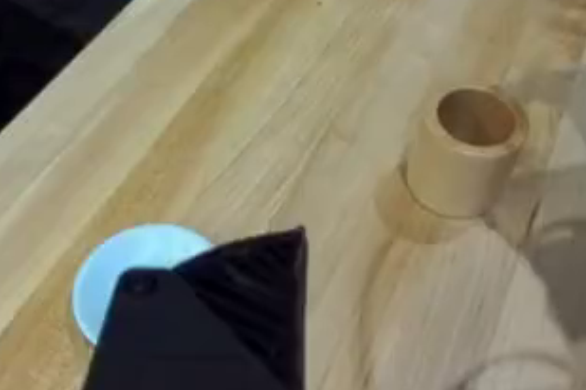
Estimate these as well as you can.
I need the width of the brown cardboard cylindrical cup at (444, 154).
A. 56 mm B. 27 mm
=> A
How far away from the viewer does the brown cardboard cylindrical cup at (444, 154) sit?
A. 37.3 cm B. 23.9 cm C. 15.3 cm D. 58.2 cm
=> A
